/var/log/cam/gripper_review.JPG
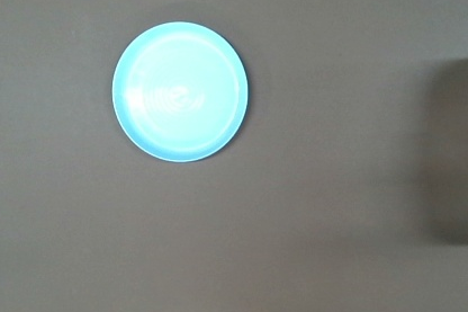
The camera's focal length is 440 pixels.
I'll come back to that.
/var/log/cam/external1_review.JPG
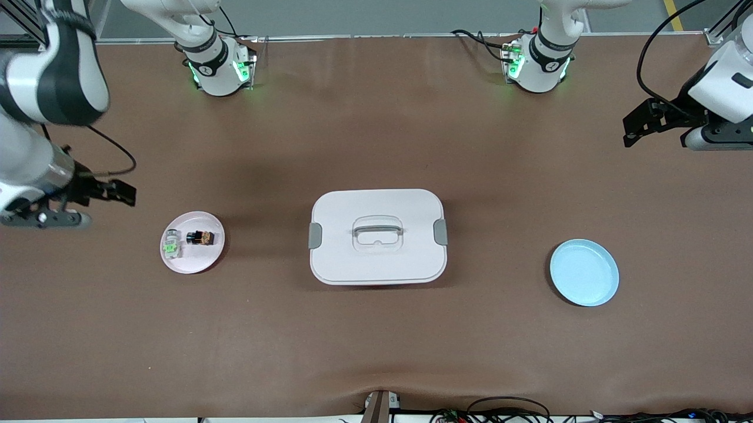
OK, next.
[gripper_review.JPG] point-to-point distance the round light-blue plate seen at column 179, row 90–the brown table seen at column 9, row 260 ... 363 millimeters
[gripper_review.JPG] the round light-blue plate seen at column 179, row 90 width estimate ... 186 millimeters
